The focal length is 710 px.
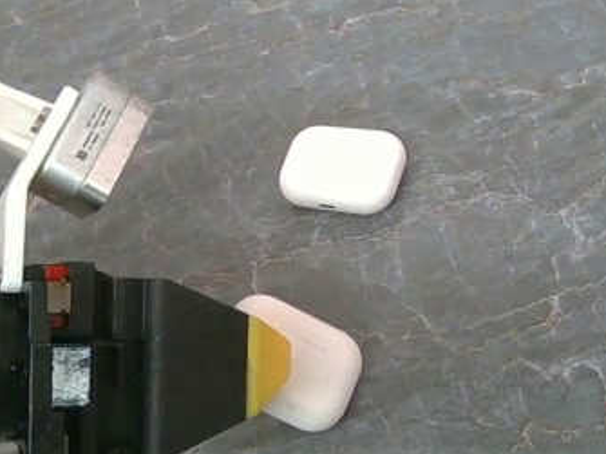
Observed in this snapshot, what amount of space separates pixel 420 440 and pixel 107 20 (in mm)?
368

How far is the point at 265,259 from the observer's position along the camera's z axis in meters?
0.35

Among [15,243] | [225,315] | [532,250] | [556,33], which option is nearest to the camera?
[15,243]

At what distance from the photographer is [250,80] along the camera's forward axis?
0.43 meters

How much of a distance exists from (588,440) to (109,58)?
371 millimetres

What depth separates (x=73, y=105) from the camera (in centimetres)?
22.8

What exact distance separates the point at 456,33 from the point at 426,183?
103mm

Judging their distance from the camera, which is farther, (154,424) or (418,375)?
(418,375)

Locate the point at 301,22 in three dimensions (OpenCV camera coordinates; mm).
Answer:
(-2, -123, 443)

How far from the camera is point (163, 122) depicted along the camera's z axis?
0.43 metres

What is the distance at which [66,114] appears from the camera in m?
0.23

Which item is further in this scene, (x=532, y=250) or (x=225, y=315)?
(x=532, y=250)

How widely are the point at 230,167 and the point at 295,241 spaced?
6.7 centimetres

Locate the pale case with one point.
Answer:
(317, 382)

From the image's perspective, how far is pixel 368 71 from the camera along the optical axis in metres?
0.40

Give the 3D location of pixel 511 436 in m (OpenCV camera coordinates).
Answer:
(0.081, 0.082, 0.271)

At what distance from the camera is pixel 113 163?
0.23m

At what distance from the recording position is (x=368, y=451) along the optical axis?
11.09 inches
